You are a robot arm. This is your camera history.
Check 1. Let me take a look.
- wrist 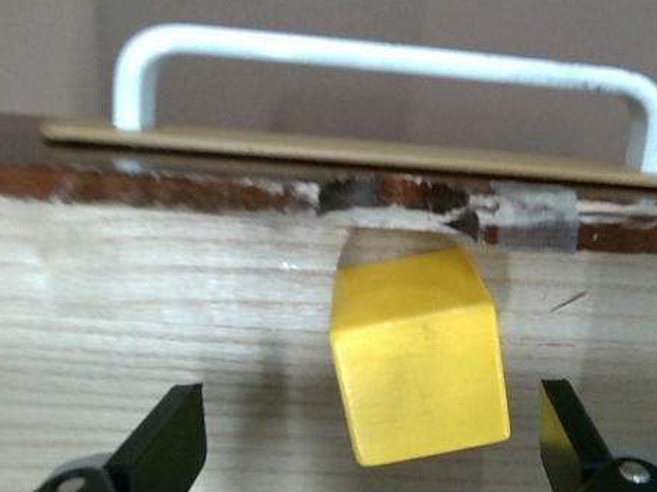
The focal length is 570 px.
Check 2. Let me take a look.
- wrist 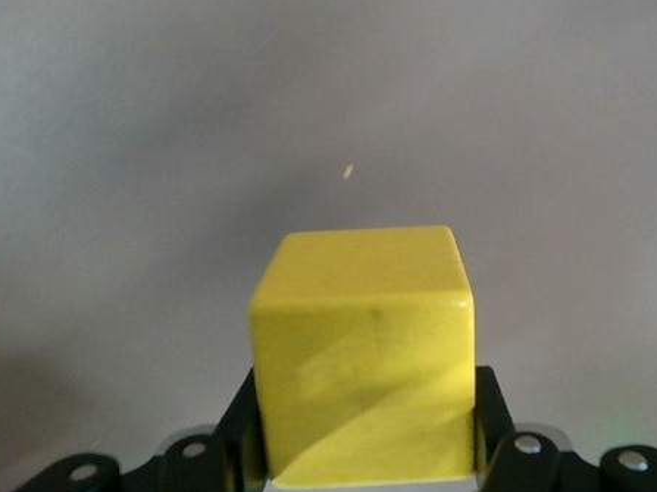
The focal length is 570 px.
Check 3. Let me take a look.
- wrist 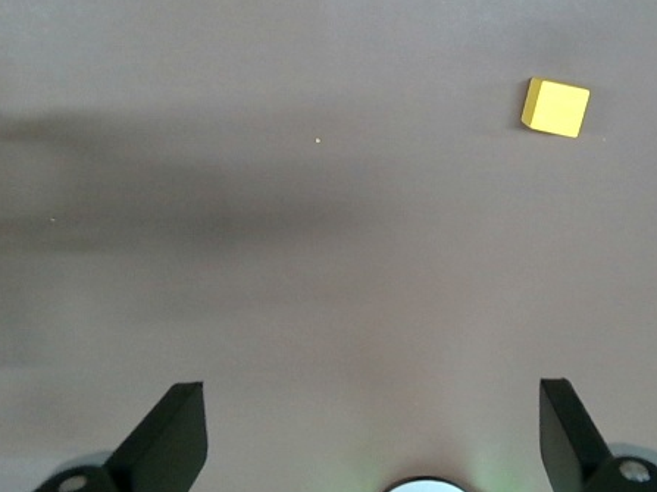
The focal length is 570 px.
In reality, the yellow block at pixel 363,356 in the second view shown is 0.048 metres wide.
